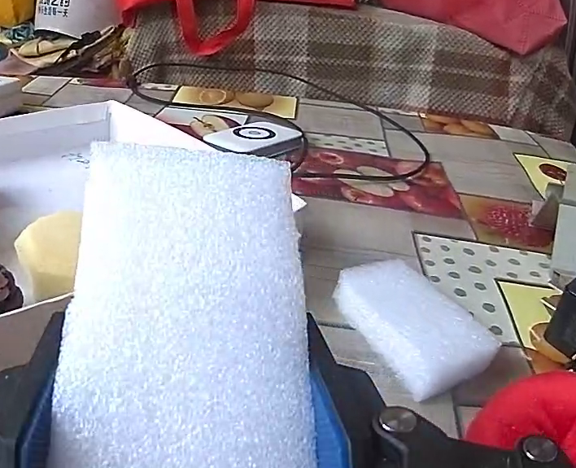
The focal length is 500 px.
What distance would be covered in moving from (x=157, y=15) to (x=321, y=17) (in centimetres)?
25.7

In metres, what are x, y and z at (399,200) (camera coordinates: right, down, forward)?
(0.094, -0.027, 0.415)

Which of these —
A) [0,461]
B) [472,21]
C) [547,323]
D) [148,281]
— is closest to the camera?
[0,461]

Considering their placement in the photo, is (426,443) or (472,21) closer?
(426,443)

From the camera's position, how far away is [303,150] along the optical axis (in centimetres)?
47.1

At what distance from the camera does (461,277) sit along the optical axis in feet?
1.069

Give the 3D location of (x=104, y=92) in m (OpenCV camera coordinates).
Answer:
(-0.235, -0.185, 0.604)

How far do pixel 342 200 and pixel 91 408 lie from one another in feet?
1.086

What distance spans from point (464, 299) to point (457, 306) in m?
0.048

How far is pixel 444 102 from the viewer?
70.7 cm

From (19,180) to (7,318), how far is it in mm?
216

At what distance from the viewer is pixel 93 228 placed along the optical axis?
0.353 feet

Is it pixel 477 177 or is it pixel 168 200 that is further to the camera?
pixel 477 177

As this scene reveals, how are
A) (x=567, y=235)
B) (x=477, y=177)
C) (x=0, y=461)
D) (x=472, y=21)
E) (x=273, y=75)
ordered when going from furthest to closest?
1. (x=273, y=75)
2. (x=472, y=21)
3. (x=477, y=177)
4. (x=567, y=235)
5. (x=0, y=461)

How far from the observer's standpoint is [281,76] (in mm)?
745

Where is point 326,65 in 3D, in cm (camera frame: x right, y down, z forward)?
(6.4, -24.9, 72.5)

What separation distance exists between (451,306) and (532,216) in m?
0.200

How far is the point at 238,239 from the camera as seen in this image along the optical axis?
0.115 metres

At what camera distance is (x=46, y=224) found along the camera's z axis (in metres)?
0.251

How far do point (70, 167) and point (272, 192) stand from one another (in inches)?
12.29

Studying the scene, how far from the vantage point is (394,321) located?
24.5 cm

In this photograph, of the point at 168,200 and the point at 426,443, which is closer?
the point at 426,443

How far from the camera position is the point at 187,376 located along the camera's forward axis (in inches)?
3.74
